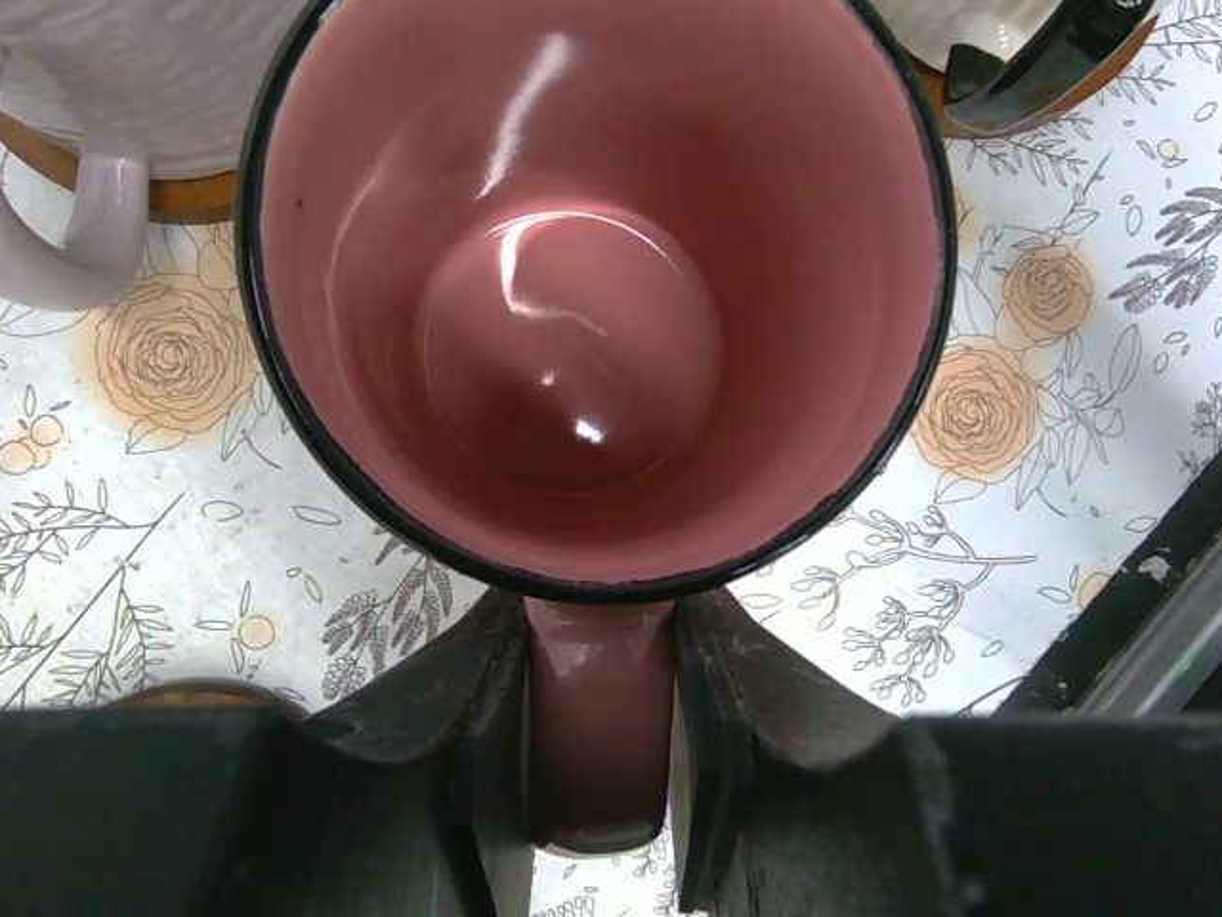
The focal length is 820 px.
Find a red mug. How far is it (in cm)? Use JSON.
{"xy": [596, 209], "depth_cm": 13.7}
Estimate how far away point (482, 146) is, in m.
0.12
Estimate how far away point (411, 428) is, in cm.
12.0
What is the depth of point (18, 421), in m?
0.21
